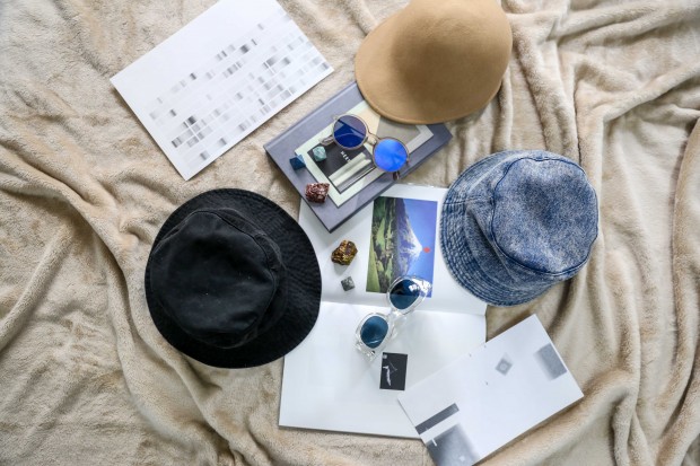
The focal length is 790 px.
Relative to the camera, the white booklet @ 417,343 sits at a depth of 1.26m.
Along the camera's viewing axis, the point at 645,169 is 1.34m out.
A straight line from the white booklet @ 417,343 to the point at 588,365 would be 0.29m long.
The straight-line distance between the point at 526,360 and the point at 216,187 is 0.57m.
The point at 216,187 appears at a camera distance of 1.28m.
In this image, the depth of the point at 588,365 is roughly 1.29m.
